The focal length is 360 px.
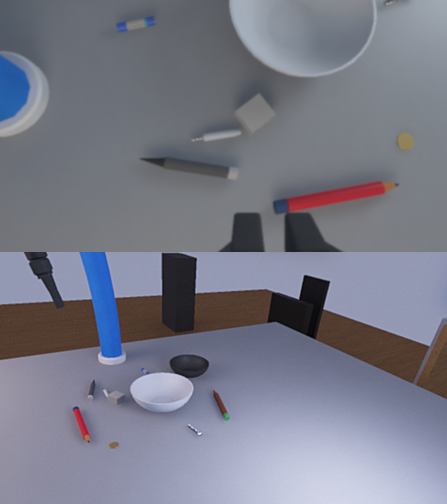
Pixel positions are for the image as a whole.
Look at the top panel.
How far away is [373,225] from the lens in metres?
0.399

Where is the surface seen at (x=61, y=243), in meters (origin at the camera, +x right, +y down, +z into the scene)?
(-0.163, 0.118, 0.381)

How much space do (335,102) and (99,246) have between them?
0.305 m

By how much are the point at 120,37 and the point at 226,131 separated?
0.547 feet

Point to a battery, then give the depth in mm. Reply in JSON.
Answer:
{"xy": [135, 23], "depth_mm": 415}

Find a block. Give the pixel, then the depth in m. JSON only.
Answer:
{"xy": [254, 113], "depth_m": 0.393}

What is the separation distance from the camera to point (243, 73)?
1.382ft

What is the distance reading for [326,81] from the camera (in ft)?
1.395

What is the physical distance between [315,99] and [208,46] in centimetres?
14.3

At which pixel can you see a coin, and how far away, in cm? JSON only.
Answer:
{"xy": [405, 141], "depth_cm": 41.5}

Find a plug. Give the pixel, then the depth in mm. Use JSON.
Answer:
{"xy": [218, 135], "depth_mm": 400}

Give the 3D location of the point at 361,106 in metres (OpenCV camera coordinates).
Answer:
(0.167, -0.024, 0.422)

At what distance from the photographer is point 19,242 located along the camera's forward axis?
380 mm

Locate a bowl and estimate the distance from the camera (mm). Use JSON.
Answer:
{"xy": [302, 8], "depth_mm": 436}

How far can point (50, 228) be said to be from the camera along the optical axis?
38.3cm

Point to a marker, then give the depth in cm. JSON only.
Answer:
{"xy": [194, 167], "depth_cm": 38.8}

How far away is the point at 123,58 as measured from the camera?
16.43 inches

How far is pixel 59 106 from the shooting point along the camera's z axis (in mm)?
404

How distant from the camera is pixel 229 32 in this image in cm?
43.0
